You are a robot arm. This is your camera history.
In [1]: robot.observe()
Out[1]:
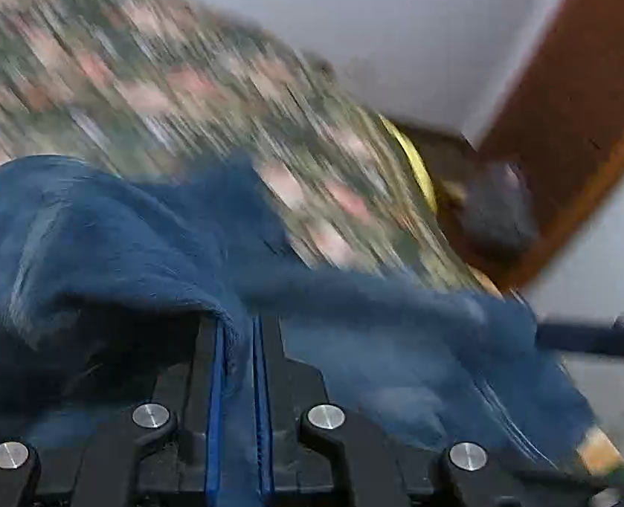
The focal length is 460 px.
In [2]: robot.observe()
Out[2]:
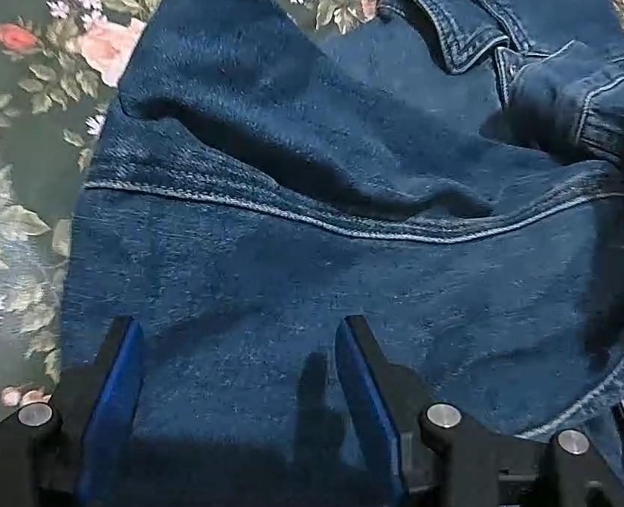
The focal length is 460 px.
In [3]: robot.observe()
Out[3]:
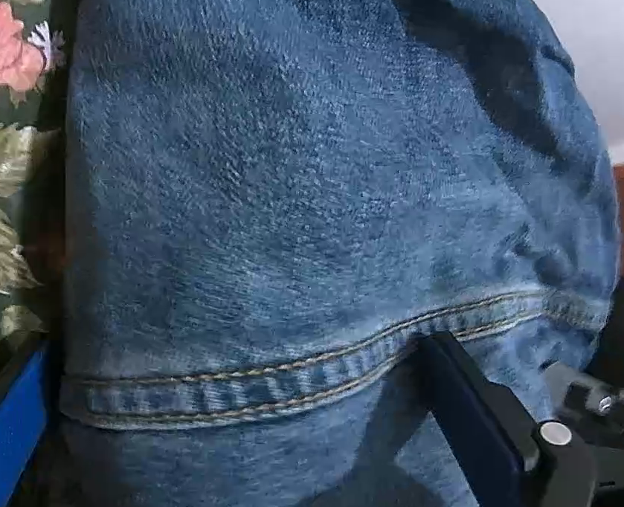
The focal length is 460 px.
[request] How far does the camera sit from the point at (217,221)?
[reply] It's about 0.09 m away.
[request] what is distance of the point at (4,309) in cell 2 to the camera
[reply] Maybe 0.12 m.
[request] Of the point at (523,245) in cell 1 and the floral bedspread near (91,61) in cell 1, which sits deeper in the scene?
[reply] the point at (523,245) in cell 1
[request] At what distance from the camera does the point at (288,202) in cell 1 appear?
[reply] Roughly 0.43 m.
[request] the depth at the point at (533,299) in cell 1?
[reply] The depth is 1.42 m.
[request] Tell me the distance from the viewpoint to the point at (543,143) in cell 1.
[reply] Approximately 1.96 m.
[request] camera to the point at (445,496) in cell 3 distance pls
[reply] I'd estimate 0.10 m.
